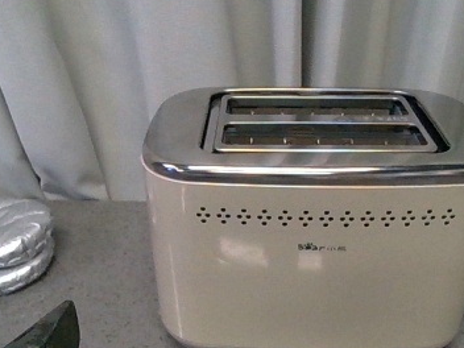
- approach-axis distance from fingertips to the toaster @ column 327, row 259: 0.212 m
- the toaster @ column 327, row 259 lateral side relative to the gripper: Right
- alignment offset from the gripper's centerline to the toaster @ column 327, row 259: 0.049 m to the right and 0.145 m down
